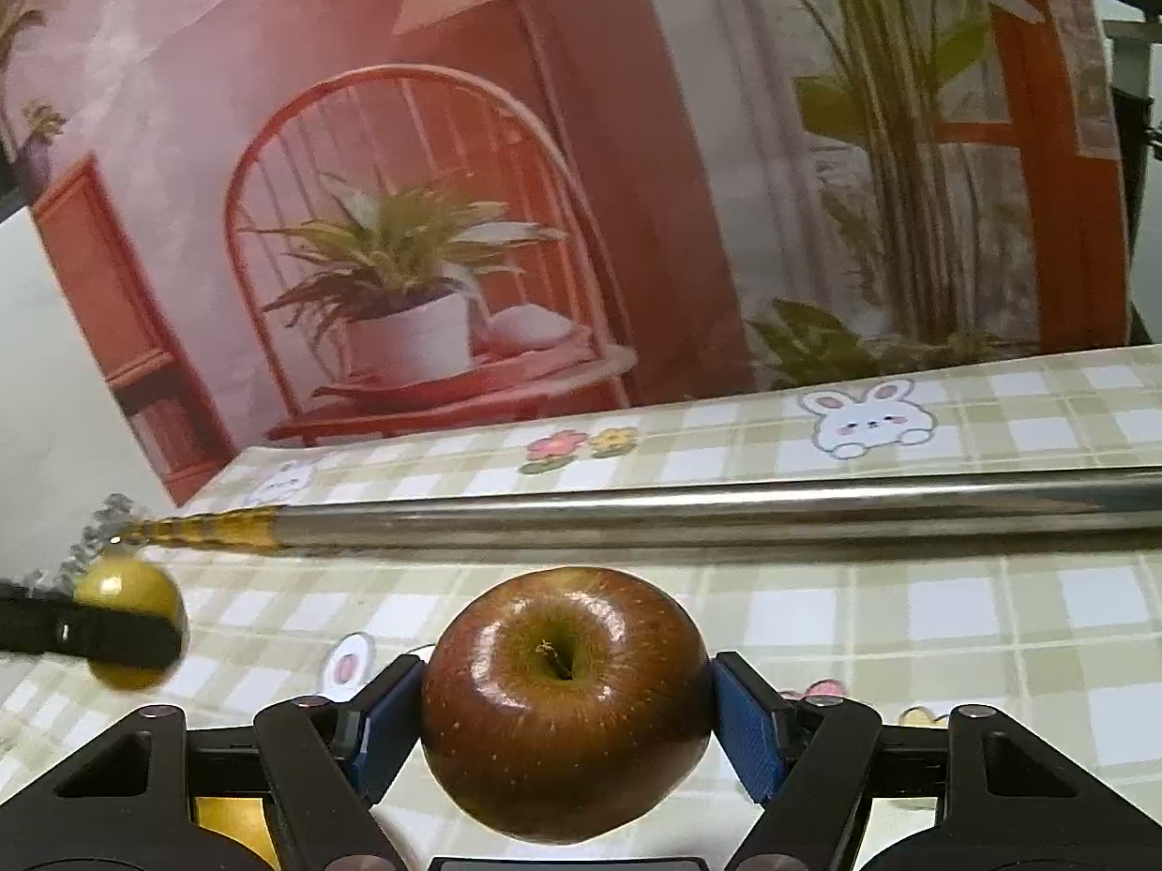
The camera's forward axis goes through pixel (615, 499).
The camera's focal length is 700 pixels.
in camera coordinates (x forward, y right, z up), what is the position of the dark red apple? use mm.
[122, -1, -33]
